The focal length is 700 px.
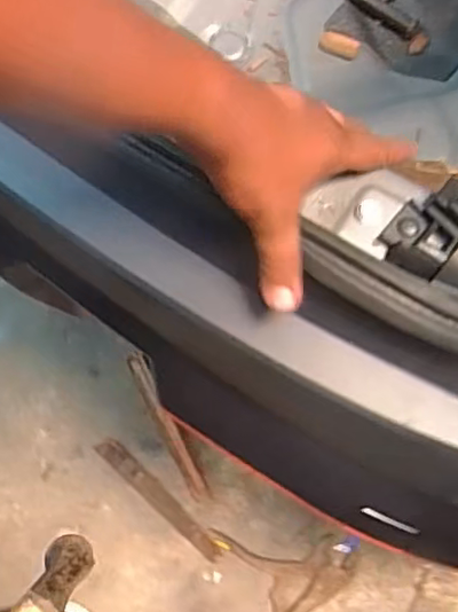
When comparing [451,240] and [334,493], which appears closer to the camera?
[451,240]

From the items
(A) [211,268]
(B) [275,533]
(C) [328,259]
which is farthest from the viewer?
(B) [275,533]

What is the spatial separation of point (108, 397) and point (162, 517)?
193 mm

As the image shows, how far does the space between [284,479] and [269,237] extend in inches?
9.05

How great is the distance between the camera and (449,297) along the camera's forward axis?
418 mm

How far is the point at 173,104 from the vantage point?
12.81 inches

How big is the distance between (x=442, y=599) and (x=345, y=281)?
71.2 cm

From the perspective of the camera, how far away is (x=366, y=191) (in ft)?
1.502

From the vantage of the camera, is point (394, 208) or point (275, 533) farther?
point (275, 533)

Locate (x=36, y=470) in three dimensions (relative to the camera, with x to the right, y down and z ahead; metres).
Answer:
(-0.285, 0.243, 1.038)

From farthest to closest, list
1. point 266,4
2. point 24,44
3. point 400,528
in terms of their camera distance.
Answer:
point 266,4 > point 400,528 > point 24,44

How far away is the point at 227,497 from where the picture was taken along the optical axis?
3.318 ft

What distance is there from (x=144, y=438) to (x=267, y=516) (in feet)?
0.691

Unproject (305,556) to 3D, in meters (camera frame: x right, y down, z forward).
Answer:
(0.106, 0.349, 0.982)

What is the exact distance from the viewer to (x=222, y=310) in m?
0.471

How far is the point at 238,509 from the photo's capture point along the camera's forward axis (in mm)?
1005

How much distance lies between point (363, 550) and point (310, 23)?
69.8 cm

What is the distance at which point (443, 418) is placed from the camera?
0.446 m

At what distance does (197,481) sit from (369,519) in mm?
505

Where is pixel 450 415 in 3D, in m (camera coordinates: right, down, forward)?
(0.141, 0.070, 0.446)

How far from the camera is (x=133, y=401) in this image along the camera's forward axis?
1.051 metres

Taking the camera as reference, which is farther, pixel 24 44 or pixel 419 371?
pixel 419 371

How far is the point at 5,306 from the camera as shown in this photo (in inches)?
43.91
